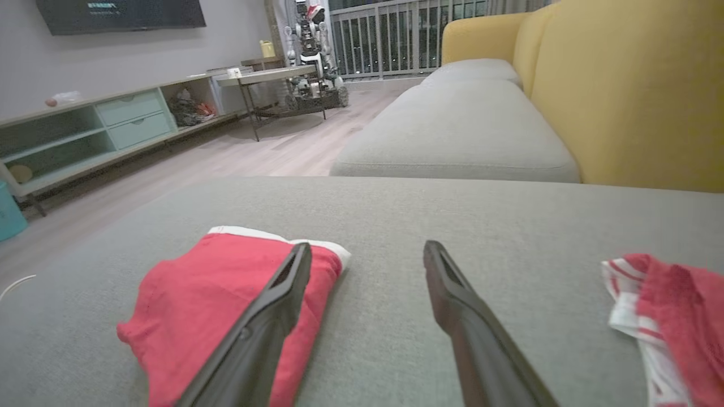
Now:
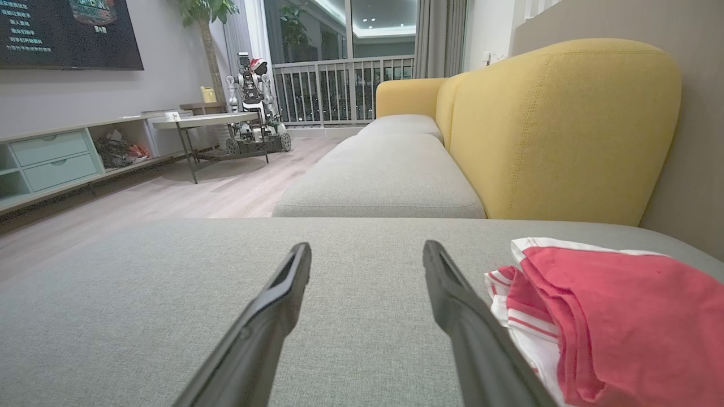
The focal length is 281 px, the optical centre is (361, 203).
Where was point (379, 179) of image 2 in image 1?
[447, 133]
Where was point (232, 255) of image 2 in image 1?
[288, 216]
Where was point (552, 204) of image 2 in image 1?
[679, 169]
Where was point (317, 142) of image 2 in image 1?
[375, 96]
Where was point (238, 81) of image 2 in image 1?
[296, 32]
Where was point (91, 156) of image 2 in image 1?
[165, 115]
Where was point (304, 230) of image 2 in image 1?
[364, 191]
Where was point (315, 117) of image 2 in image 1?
[374, 68]
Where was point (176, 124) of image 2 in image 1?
[238, 81]
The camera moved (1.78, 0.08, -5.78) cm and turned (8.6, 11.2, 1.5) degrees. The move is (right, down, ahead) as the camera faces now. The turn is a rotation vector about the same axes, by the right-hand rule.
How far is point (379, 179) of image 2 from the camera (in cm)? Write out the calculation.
Match in image 1: (447, 133)
Lens distortion: small
With the camera's turn undone = (447, 133) rotated by (-8.6, -11.2, -1.5) degrees = (387, 177)
Disparity in x = 387 - 379 = 8 px, too small to triangulate
Estimated depth ≈ 76.4 cm
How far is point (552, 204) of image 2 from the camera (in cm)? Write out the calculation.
Match in image 1: (679, 169)
Lens distortion: too large to triangulate
Estimated depth ≈ 57.7 cm
